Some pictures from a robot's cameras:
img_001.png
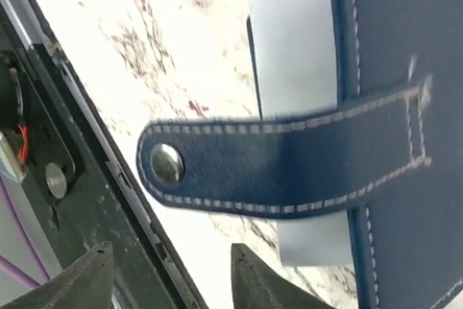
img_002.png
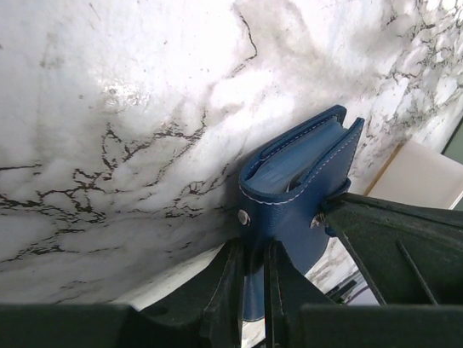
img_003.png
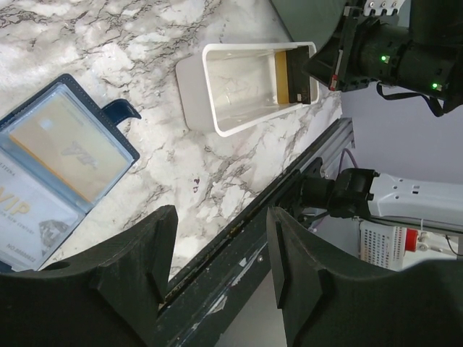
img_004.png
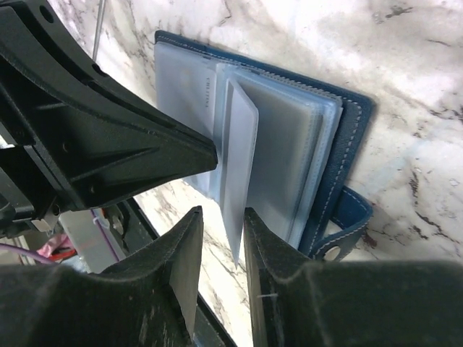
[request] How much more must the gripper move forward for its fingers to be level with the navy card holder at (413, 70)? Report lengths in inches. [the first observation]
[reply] 0.2 inches.
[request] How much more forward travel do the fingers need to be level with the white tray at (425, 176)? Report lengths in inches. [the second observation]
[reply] 4.2 inches.
